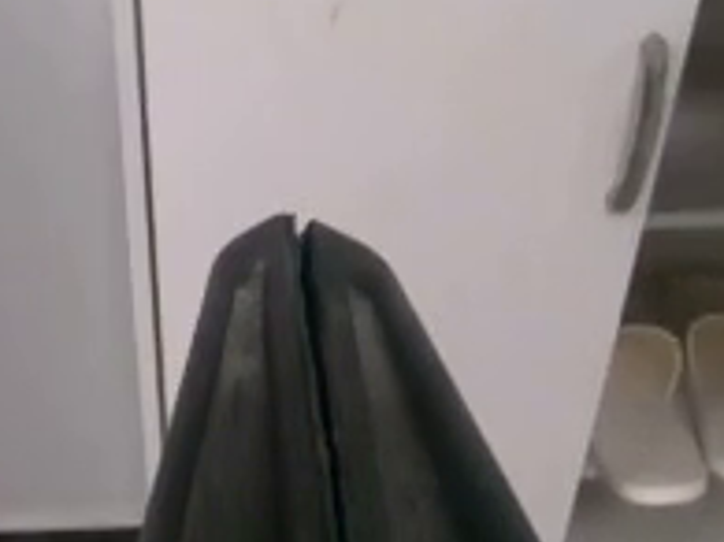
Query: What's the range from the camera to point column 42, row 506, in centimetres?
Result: 125.0 centimetres
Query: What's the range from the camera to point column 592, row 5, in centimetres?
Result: 62.9 centimetres
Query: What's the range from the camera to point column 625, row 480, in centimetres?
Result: 92.1 centimetres
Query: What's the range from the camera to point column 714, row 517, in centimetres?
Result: 119.4 centimetres
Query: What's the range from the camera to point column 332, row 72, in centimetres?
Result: 63.1 centimetres
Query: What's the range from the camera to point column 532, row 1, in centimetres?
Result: 62.3 centimetres
